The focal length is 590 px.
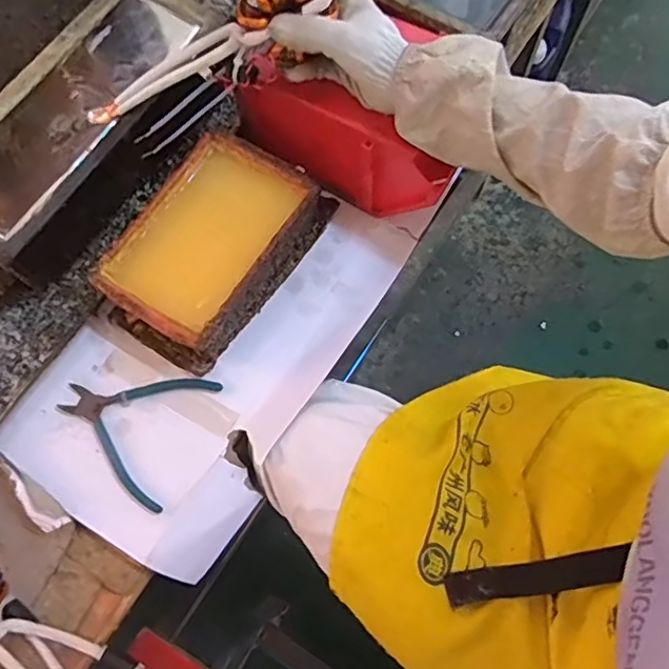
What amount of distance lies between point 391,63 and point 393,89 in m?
0.020

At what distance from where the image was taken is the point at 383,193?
0.584 metres

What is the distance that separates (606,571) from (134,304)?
441mm

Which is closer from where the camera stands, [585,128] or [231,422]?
[585,128]

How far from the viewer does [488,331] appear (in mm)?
1415

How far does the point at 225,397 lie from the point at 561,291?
3.574ft

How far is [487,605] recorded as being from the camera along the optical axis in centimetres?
45.7

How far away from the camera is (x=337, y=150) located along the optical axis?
573 mm

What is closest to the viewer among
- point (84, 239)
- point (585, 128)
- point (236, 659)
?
point (585, 128)

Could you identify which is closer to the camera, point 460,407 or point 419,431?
point 419,431

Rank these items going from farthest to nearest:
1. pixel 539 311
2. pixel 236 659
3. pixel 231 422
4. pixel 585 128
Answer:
pixel 539 311 > pixel 236 659 > pixel 231 422 > pixel 585 128

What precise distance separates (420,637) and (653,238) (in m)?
0.350

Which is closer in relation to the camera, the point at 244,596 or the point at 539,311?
the point at 244,596

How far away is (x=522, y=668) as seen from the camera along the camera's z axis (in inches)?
17.62

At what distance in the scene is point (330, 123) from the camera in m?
0.543

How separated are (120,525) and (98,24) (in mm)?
508

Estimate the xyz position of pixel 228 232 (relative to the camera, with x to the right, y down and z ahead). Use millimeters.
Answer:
(-104, -99, 577)

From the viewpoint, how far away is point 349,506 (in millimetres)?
489

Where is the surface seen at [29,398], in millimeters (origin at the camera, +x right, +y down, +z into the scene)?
(-293, 61, 567)

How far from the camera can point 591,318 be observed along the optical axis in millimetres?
1406

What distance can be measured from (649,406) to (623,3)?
5.635ft

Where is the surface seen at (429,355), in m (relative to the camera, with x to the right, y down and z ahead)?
(0.226, 0.049, 1.399)

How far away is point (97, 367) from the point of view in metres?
0.578
